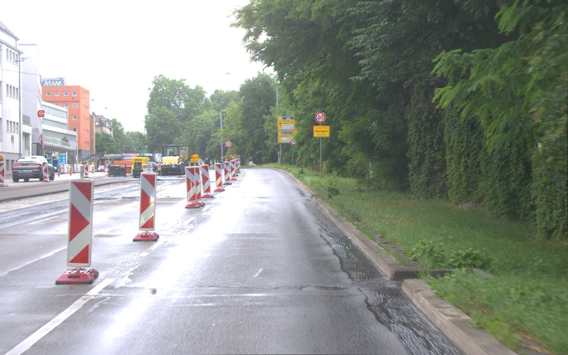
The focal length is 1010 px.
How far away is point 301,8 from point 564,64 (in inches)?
822

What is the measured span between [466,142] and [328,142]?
40.2 metres

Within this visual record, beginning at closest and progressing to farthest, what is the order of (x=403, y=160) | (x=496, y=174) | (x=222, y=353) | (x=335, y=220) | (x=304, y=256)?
(x=222, y=353)
(x=304, y=256)
(x=496, y=174)
(x=335, y=220)
(x=403, y=160)

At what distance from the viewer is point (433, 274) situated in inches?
453

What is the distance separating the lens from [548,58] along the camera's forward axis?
12354 mm

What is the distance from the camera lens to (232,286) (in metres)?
12.1

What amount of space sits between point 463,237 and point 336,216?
8577 millimetres

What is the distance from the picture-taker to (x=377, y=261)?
14.9 metres

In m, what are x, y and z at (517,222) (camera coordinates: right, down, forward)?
(4.96, 1.03, 21.37)

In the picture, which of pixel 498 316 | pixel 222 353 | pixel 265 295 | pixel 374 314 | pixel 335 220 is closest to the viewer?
pixel 222 353

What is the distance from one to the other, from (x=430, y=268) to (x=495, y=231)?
6272 mm

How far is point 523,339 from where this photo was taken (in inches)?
303

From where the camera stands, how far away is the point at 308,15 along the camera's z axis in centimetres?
3208

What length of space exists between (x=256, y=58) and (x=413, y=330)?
2583 centimetres

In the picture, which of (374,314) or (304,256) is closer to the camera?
(374,314)

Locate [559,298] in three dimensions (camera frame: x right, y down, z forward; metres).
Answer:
(2.49, 1.11, 9.09)

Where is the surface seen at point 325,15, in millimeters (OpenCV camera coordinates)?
(1259, -4544, 29206)

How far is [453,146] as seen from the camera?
30.3 metres

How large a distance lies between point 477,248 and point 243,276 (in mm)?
4123

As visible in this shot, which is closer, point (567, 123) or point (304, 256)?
point (567, 123)

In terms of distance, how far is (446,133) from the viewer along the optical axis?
1201 inches

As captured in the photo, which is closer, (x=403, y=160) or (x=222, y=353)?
(x=222, y=353)

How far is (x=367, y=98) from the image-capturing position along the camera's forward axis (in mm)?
36514
